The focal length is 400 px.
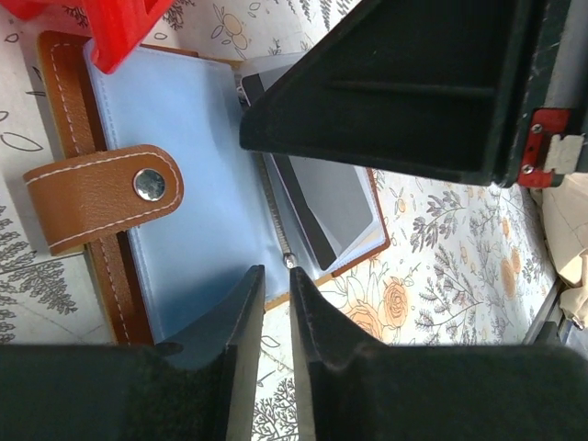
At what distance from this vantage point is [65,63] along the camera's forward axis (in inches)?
4.29

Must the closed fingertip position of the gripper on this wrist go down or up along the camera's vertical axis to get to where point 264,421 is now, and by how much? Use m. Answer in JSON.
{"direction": "down", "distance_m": 0.057}

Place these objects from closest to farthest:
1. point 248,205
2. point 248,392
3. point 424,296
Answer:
point 248,392 < point 248,205 < point 424,296

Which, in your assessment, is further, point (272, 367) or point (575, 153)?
point (272, 367)

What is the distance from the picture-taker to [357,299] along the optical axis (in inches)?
8.10

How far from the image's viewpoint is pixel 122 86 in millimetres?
116

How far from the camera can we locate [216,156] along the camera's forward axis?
0.14 metres

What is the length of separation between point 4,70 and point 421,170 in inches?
4.71

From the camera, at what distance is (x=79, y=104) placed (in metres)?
0.11

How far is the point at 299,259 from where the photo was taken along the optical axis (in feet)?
0.54

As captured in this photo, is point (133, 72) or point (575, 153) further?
point (133, 72)

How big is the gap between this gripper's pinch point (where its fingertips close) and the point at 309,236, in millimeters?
24

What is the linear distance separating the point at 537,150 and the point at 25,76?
0.14 meters

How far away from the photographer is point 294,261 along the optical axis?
16.1 centimetres

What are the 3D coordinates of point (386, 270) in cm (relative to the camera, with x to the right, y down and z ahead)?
(5.3, 2.9, 23.0)

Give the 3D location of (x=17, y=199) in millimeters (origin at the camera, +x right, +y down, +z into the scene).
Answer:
(-74, -6, 103)

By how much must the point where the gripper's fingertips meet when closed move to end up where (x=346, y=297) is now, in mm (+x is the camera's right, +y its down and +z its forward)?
(33, 18, 50)

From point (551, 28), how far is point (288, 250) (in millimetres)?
108

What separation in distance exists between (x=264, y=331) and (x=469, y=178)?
0.10 metres

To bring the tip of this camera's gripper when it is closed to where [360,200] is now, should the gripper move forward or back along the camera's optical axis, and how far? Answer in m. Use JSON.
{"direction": "forward", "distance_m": 0.041}

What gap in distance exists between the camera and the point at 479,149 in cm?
10.7

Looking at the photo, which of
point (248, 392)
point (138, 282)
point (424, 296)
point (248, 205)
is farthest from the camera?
point (424, 296)

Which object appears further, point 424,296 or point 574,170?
point 424,296

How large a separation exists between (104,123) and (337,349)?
8.9cm

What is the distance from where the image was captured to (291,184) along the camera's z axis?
0.16 m

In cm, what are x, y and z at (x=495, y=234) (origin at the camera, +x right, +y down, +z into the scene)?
(19.5, 1.4, 38.7)
